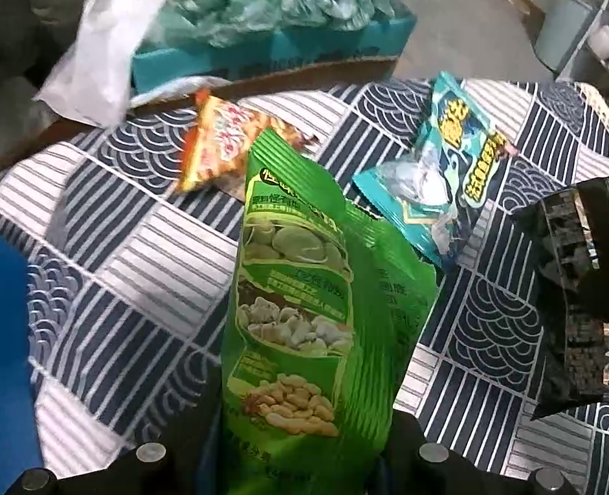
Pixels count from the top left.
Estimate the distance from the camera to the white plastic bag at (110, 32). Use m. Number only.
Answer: 0.328
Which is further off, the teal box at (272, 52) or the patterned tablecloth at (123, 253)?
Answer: teal box
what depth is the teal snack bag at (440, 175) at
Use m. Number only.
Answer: 0.279
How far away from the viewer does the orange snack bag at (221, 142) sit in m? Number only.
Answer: 0.235
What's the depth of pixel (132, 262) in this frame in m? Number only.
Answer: 0.238
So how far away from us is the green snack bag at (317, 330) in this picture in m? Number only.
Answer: 0.095
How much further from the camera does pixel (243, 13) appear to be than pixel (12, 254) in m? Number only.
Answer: 0.079
